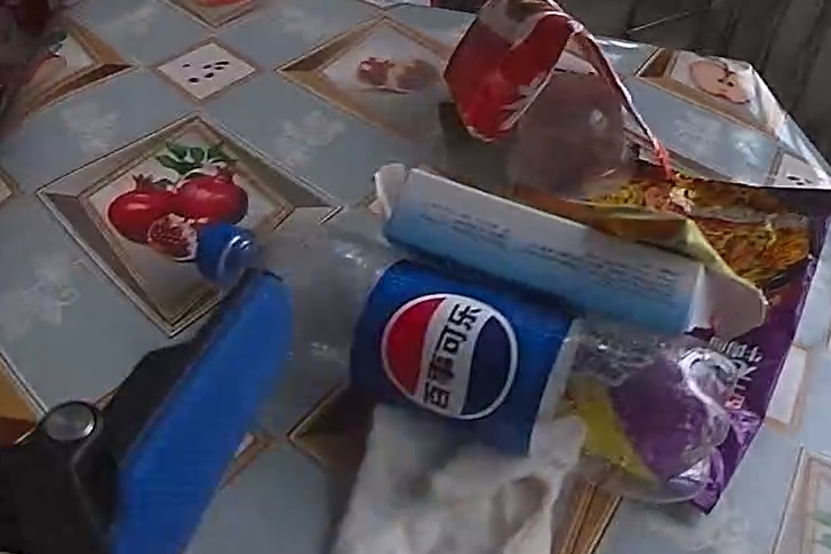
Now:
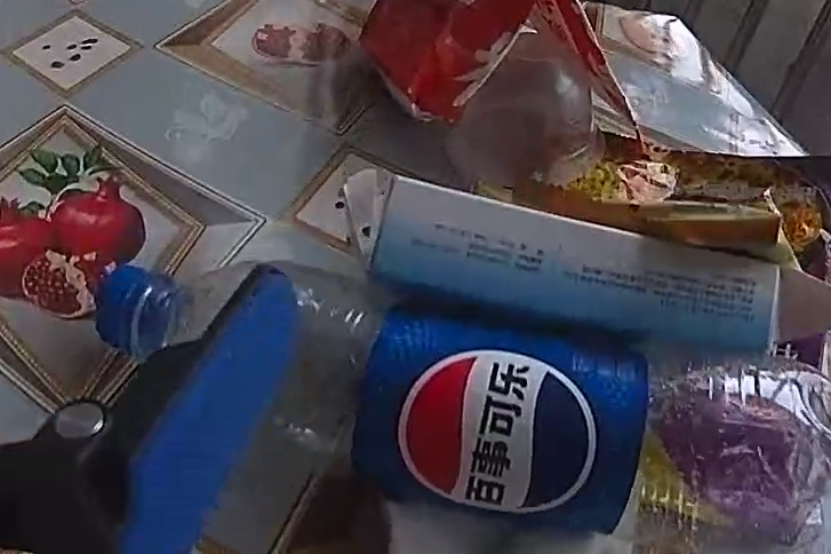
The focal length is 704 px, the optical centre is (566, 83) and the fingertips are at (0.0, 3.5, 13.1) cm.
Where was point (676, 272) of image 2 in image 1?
[610, 258]
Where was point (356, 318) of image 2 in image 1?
[374, 269]
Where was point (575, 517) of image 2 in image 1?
[502, 430]
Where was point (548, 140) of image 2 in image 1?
[582, 162]
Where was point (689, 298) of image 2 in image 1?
[620, 280]
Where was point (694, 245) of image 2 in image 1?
[625, 238]
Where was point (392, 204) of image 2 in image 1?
[406, 188]
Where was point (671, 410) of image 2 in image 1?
[609, 371]
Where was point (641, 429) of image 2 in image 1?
[555, 368]
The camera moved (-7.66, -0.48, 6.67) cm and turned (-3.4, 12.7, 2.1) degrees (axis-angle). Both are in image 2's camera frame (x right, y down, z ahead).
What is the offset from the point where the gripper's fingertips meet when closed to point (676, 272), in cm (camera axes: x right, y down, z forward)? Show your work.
In image 1: (610, 258)
Lens distortion: small
With the camera's turn undone = (610, 258) rotated by (3.4, -12.7, -2.1) degrees = (459, 217)
Shift in x = 459 - 676 = -217 px
Pixels from centre = 459 - 566 = -107 px
Depth = (focal length * move right - pixels from centre * move ahead) / shift = (704 * (-7.66) - (-107) * 6.67) / (-217) = (-5392.64 - (-713.69)) / (-217) = -4678.95 / (-217) = 21.6 cm
Right of the camera ≈ 3.5 cm
Down from the camera ≈ 6.0 cm
Offset = (right, down, depth) - fingertips = (3.5, 6.0, 21.6) - (0.0, 3.5, 13.1) = (3.5, 2.5, 8.5) cm
Between the fingers? no
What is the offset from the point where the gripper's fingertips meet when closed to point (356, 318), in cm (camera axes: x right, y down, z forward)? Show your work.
In image 1: (374, 269)
Lens distortion: noticeable, but triangulation still works here
With the camera's turn undone = (374, 269) rotated by (3.4, -12.7, -2.1) degrees = (204, 250)
Shift in x = 204 - 356 = -152 px
Pixels from centre = 204 - 566 = -362 px
Depth = (focal length * move right - pixels from centre * move ahead) / shift = (704 * (-7.66) - (-362) * 6.67) / (-152) = (-5392.64 - (-2414.54)) / (-152) = -2978.1 / (-152) = 19.6 cm
Right of the camera ≈ -6.3 cm
Down from the camera ≈ 7.0 cm
Offset = (right, down, depth) - fingertips = (-6.3, 7.0, 19.6) - (0.0, 3.5, 13.1) = (-6.3, 3.5, 6.5) cm
Between the fingers? no
